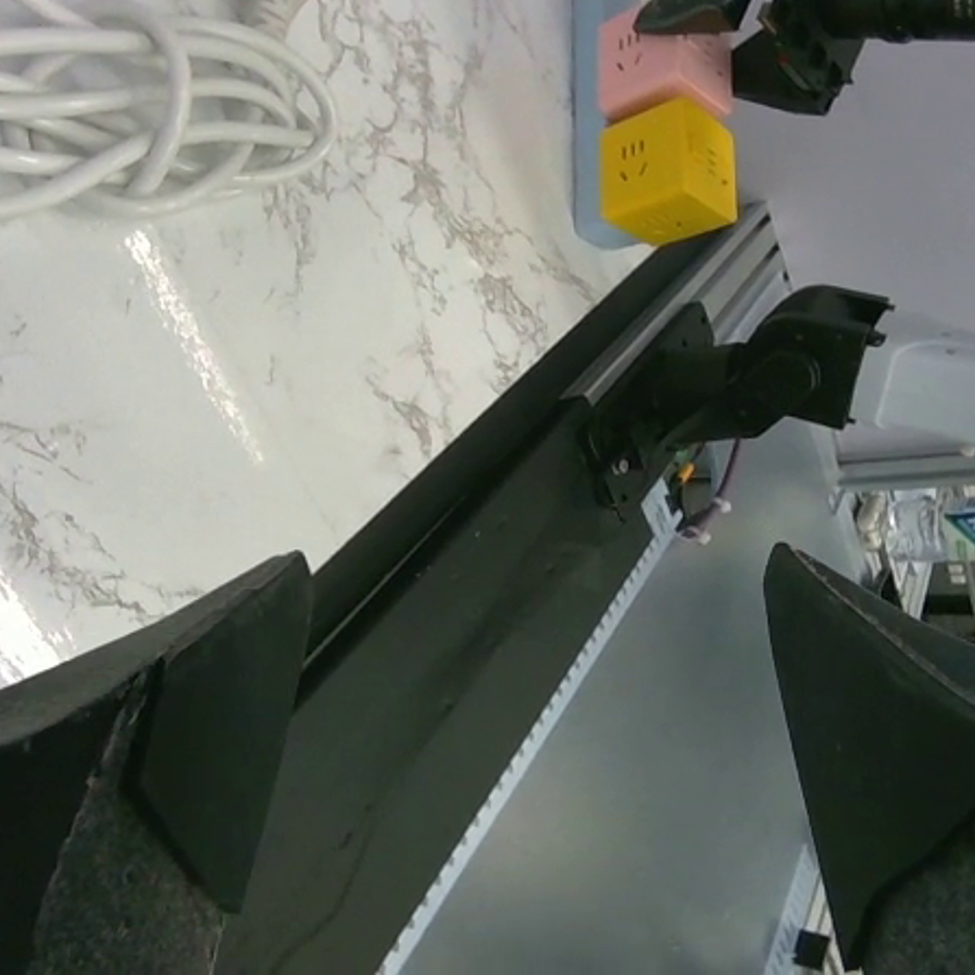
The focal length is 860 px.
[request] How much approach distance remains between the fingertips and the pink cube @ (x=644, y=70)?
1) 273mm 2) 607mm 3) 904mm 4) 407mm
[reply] 4) 407mm
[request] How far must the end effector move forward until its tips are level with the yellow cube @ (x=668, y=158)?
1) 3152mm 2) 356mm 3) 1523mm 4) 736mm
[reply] 2) 356mm
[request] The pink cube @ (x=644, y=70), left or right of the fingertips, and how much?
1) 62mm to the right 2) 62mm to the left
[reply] 1) 62mm to the right
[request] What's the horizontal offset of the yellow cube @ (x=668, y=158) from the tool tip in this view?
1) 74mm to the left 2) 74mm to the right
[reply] 2) 74mm to the right
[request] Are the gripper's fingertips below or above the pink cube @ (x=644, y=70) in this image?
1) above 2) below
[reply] 2) below
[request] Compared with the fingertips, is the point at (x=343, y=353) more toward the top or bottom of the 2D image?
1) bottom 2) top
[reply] 2) top
